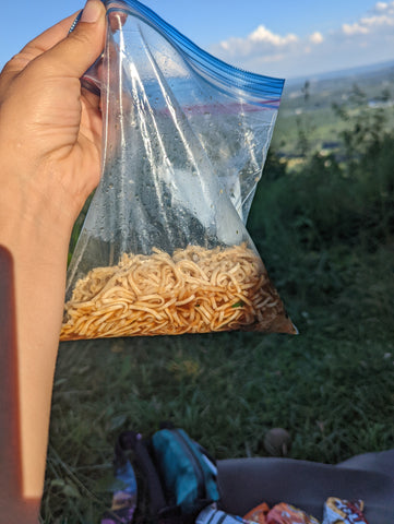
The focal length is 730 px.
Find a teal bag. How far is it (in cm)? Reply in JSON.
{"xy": [184, 469], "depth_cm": 172.3}
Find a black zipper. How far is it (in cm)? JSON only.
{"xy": [193, 462], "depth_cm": 173.1}
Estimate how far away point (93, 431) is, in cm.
208.2
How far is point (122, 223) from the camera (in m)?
1.43
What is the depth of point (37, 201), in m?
1.33
